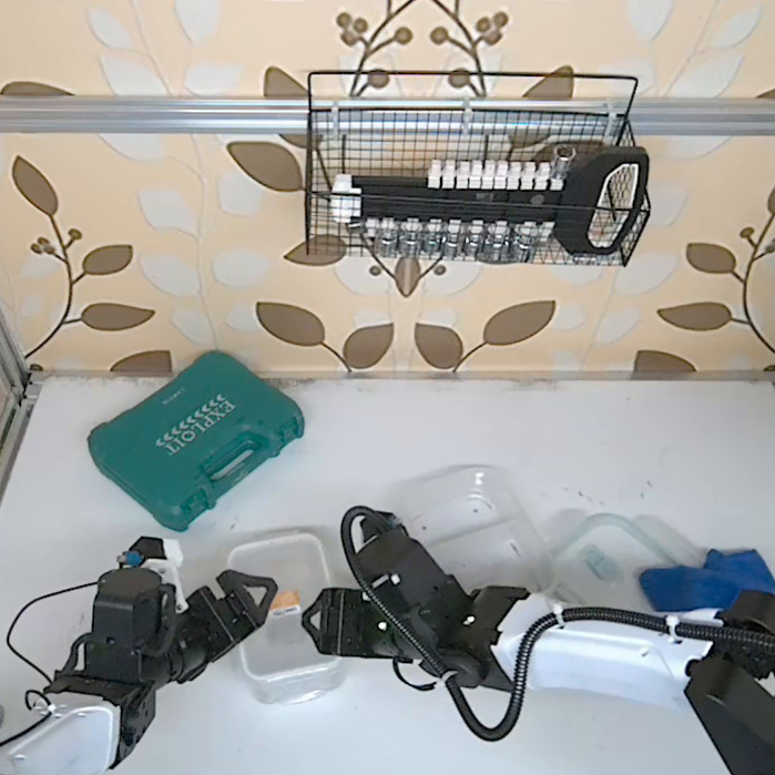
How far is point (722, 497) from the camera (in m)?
1.105
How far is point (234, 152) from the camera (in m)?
0.988
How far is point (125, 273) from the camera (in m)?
1.126
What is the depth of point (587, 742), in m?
0.875
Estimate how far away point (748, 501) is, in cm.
109.3
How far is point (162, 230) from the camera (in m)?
1.073
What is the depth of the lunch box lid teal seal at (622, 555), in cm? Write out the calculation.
Opposite edges: (541, 555), (702, 555)
Physical span ≈ 19.7 cm
Span in the image = 702 − 541 = 161 px
Focal length ≈ 820 px
Distance = focal length × physical span / span in the image = 820 × 19.7 / 161 = 100.3 cm
